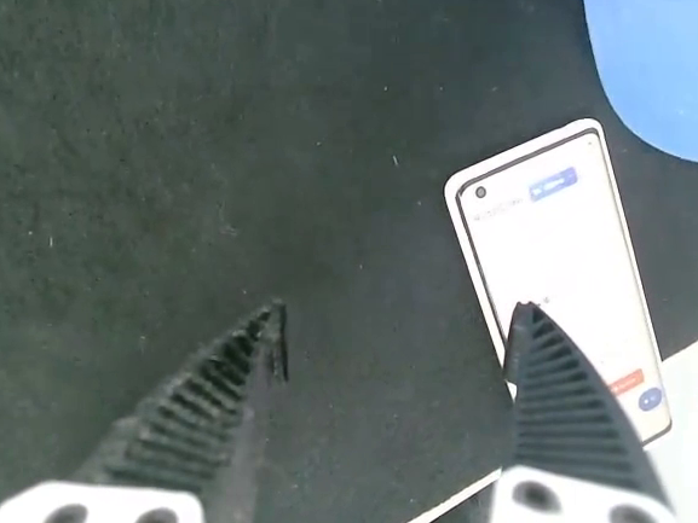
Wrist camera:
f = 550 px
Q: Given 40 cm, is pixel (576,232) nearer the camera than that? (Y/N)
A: Y.
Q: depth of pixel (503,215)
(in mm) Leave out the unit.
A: 230
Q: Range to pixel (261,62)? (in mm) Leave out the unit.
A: 200
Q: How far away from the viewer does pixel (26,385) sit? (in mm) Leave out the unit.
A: 201
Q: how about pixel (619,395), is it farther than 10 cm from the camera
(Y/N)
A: Y.
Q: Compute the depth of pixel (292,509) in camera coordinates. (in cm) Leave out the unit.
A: 23.5
